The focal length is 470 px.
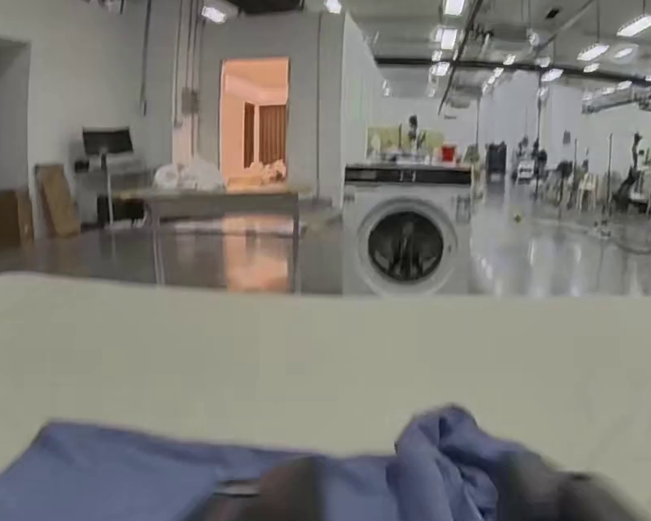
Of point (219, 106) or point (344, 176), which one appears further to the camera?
point (219, 106)

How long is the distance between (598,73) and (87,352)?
8.471 meters

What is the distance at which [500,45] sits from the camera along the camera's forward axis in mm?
7416

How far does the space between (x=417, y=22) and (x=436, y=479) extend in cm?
925.3

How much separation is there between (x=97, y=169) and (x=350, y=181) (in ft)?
15.696

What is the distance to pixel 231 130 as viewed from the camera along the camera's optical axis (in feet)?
24.557

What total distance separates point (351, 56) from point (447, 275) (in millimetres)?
5846

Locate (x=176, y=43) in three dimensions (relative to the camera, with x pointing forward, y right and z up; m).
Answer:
(6.153, -2.266, 3.079)

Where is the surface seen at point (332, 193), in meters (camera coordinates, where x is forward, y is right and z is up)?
(6.924, 0.097, 0.995)

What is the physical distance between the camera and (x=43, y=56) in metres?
4.734

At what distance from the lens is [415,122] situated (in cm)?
724.1

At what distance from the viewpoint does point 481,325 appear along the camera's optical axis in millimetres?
830

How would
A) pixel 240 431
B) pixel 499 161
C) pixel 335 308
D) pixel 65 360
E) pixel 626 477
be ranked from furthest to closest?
pixel 499 161 > pixel 335 308 > pixel 65 360 > pixel 240 431 > pixel 626 477

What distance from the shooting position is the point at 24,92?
4619mm

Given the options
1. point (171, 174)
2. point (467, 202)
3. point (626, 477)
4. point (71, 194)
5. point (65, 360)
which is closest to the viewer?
point (626, 477)

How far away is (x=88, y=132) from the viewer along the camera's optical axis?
5397 mm

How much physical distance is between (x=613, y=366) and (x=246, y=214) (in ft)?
5.884

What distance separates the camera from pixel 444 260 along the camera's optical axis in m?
2.050

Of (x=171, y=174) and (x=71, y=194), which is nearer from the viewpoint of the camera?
(x=171, y=174)

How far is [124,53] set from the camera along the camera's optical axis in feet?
20.189

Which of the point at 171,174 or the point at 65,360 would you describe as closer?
the point at 65,360

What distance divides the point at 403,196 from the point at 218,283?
1788 mm

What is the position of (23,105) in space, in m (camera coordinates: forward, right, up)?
(4.652, -3.645, 1.763)
